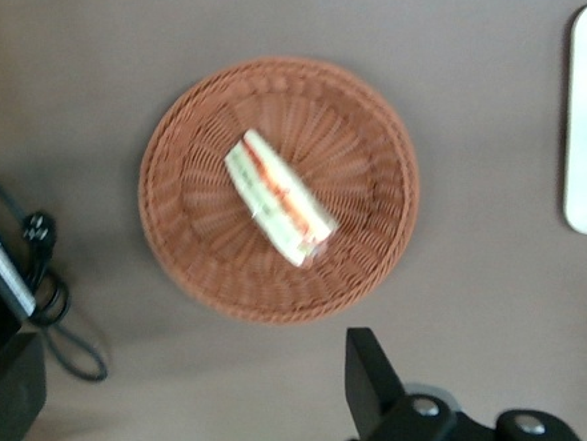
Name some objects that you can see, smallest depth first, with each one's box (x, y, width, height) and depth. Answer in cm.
1. wrapped sandwich: [225, 129, 113, 139]; 49.8 cm
2. brown wicker basket: [140, 57, 279, 267]; 56.9 cm

